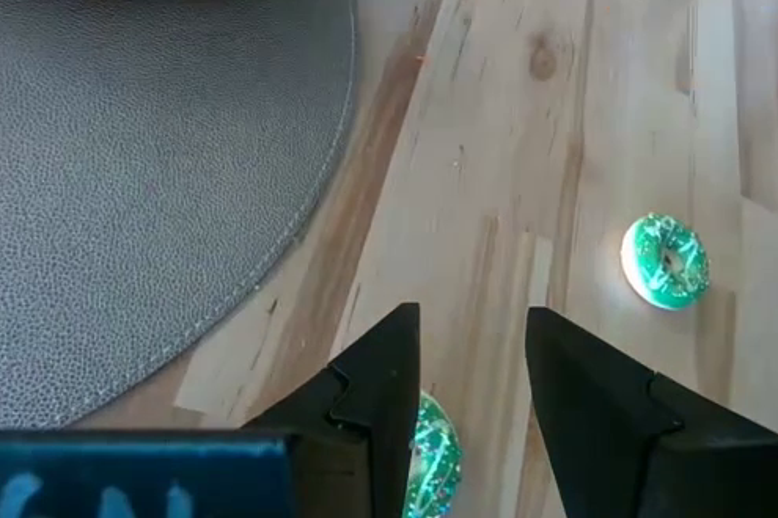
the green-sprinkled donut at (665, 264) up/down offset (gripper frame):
3.9 centimeters down
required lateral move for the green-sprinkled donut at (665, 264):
Right
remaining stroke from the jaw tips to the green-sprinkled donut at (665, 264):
13.5 centimeters
